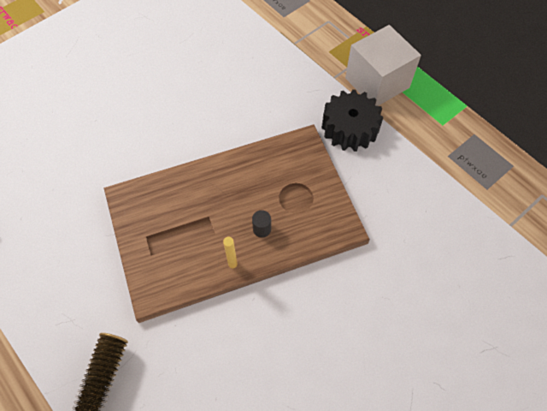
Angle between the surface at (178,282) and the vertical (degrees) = 90
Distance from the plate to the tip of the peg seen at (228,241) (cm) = 4
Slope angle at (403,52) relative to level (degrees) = 0
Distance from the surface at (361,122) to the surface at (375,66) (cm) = 5
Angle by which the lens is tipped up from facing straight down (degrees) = 27
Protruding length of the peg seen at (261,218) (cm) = 2
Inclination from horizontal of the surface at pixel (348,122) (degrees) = 0
